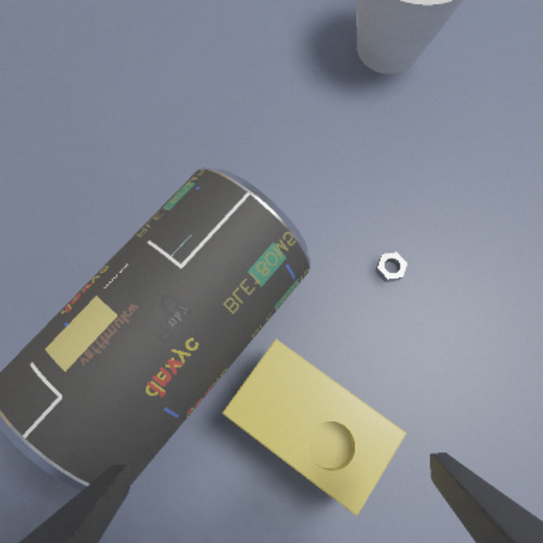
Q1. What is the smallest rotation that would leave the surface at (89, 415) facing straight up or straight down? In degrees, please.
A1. 20

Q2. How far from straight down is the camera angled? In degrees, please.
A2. 16

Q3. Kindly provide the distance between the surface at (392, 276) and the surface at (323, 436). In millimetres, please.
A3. 86

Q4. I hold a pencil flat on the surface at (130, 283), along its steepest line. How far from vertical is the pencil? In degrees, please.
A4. 72

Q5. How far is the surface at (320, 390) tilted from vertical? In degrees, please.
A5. 90

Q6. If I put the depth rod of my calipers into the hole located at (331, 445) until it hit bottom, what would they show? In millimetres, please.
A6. 8

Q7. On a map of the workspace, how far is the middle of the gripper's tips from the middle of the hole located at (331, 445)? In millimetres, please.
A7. 22

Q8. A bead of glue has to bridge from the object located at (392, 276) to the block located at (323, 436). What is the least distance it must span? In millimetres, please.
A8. 60

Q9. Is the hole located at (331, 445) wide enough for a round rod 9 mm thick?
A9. Yes

